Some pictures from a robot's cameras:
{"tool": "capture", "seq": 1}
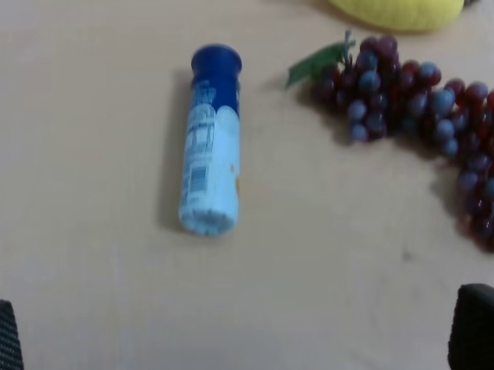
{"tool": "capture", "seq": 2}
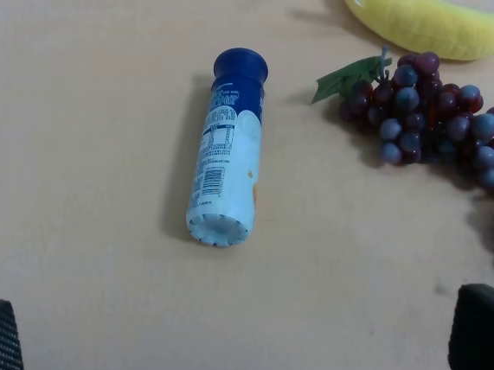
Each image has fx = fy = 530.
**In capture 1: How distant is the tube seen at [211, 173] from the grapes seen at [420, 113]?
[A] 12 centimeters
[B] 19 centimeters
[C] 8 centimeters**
B

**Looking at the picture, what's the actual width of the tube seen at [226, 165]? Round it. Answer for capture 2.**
5 centimeters

